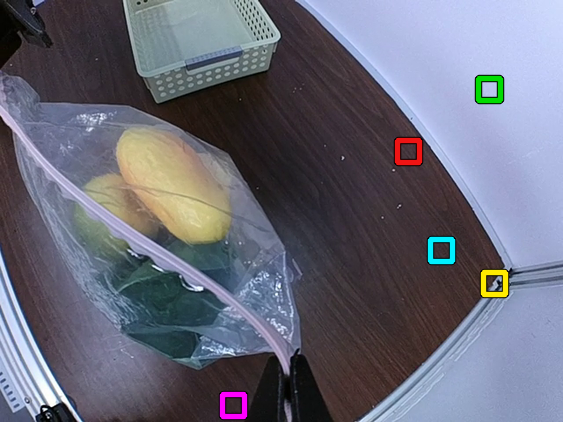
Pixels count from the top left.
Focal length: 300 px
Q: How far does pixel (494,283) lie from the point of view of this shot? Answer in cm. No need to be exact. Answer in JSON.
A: {"result_cm": 43}
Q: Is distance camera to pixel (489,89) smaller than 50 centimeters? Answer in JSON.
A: {"result": true}
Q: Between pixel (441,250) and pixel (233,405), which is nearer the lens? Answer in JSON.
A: {"result": "pixel (233,405)"}
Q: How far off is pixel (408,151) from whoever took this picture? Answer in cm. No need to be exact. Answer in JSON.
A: {"result_cm": 46}
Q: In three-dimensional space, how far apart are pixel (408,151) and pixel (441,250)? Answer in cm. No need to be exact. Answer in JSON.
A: {"result_cm": 17}
